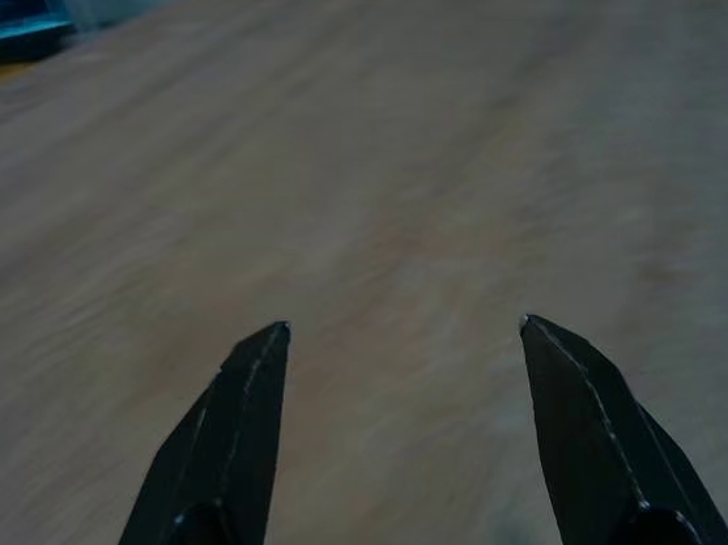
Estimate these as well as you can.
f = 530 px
**Is the spot at pixel (468,292) less than 10 centimetres away from where the picture was taken?**
no

**Give me the range from the camera to the spot at pixel (235,153). Measure in centimeters. Round it. Spell it out.**
thirty-five centimetres

**camera to the spot at pixel (153,124) distance pls
Measure in centimeters. Round it. Spell it out.**
thirty-nine centimetres

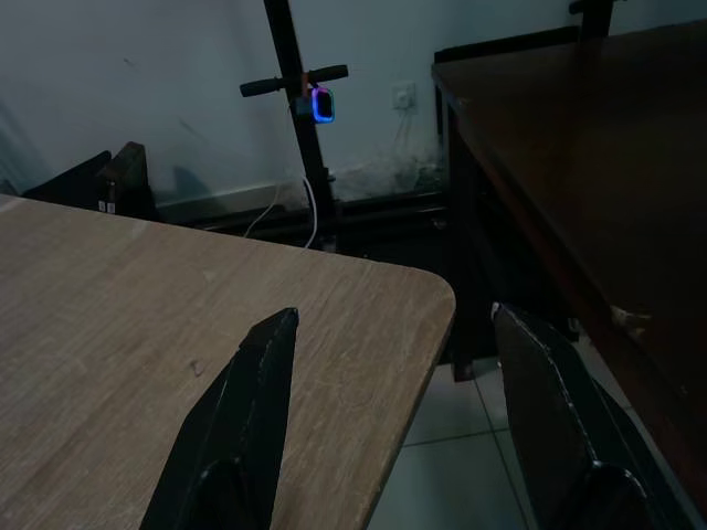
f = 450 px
**Is the spot at pixel (673,348) less than 45 centimetres away from where the picture was taken?**
yes

**Give me the range from the camera to the spot at pixel (218,455). Measure in centimeters. Round it. Spell it out.**
seven centimetres

**camera to the spot at pixel (189,426) distance pls
Measure in centimeters. Round it. Spell it out.**
seven centimetres

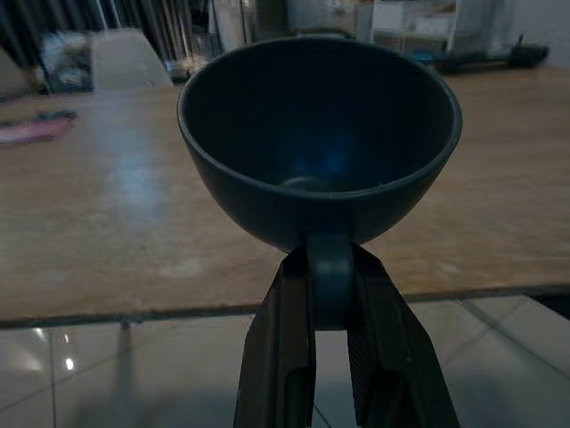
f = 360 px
**Is the spot at pixel (261,260) less than 40 centimetres away from where the picture was taken?**
yes

**Give me the range from the camera to the spot at pixel (175,290). Measure in centimeters. Round it. Spell it out.**
twenty-four centimetres

**camera to the spot at pixel (354,237) distance pls
Measure in centimeters. Round it. Spell it out.**
ten centimetres

